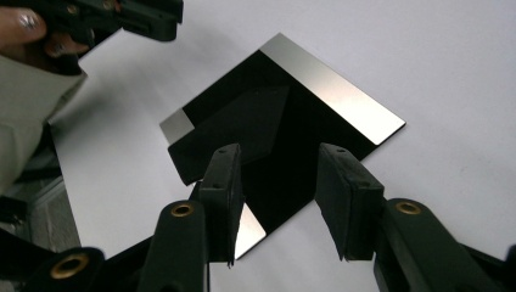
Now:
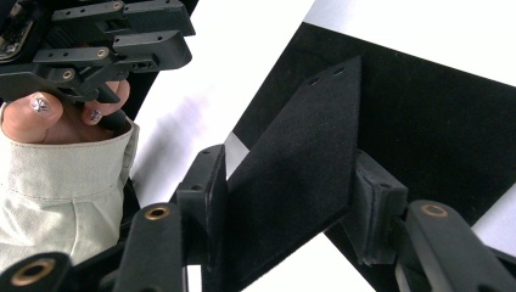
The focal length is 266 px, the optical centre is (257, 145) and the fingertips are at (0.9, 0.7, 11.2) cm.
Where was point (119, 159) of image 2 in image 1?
[57, 99]
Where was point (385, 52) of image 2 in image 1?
[303, 90]
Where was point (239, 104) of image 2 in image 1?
[192, 88]
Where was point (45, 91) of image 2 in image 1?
[37, 12]
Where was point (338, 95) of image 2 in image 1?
[271, 105]
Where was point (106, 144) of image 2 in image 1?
[57, 78]
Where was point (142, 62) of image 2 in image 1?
[138, 26]
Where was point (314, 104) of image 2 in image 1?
[255, 104]
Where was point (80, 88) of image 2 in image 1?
[77, 23]
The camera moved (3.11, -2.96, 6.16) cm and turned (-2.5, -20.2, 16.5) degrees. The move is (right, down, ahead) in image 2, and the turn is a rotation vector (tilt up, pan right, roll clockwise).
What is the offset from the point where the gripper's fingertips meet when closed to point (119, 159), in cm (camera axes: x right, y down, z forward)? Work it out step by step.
Match in image 1: (57, 99)
Lens distortion: small
Without the rotation = (57, 99) rotated by (2.5, 20.2, -16.5) degrees = (170, 133)
Disparity in x = 170 - 119 = 51 px
Pixels from centre = 170 - 257 = -87 px
Depth = (focal length * move right - pixels from centre * move ahead) / disparity = (266 * 3.11 - (-87) * 6.16) / 51 = (827.26 - (-535.92)) / 51 = 1363.18 / 51 = 26.7 cm
Right of the camera = (x - centre x) * depth / focal length = (119 - 257) * 26.7 / 266 = -13.9 cm
Down from the camera = (y - centre y) * depth / focal length = (159 - 145) * 26.7 / 266 = 1.4 cm
Offset = (right, down, depth) - fingertips = (-13.9, 1.4, 26.7) - (0.9, 0.7, 11.2) = (-14.8, 0.7, 15.5) cm
Between the fingers? no
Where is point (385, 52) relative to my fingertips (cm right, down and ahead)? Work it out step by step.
Match in image 1: (303, 90)
Lens distortion: small
Without the rotation = (303, 90) rotated by (2.5, 20.2, -16.5) degrees = (387, 43)
Disparity in y = 43 - 52 = -9 px, too small to triangulate
Depth by eye ~ 15.1 cm
Right of the camera = (x - centre x) * depth / focal length = (385 - 257) * 15.1 / 266 = 7.3 cm
Down from the camera = (y - centre y) * depth / focal length = (52 - 145) * 15.1 / 266 = -5.3 cm
Offset = (right, down, depth) - fingertips = (7.3, -5.3, 15.1) - (0.9, 0.7, 11.2) = (6.4, -6.0, 3.9) cm
Between the fingers? no
